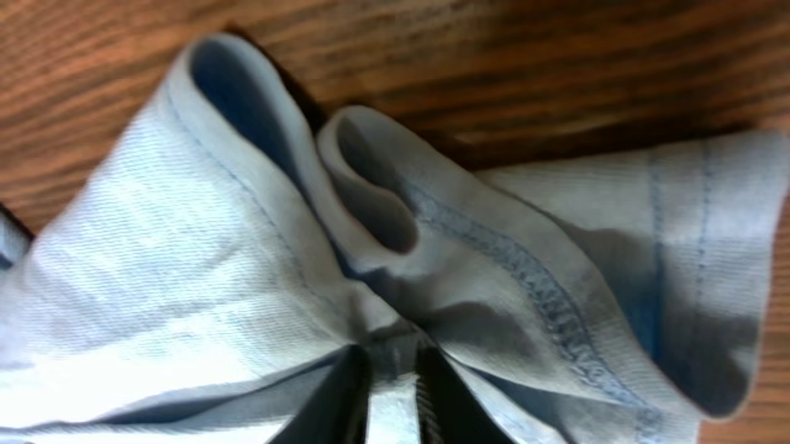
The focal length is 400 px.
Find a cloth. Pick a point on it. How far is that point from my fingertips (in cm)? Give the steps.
Where the fingertips would meet: pixel (390, 367), depth ~ 9.5 cm
Cloth: pixel (574, 270), depth ~ 7.4 cm
Ahead = object depth - fingertip depth = 7.4 - 9.5 = -2.1 cm
Right of the fingertips ~ 3.4 cm
Down from the fingertips ~ -2.6 cm
Straight-line distance = sqrt(ahead**2 + right**2 + down**2) = sqrt((-2.1)**2 + 3.4**2 + (-2.6)**2) = 4.8 cm
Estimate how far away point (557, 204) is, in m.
0.07
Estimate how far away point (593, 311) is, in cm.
7.4
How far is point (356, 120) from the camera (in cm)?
7.1
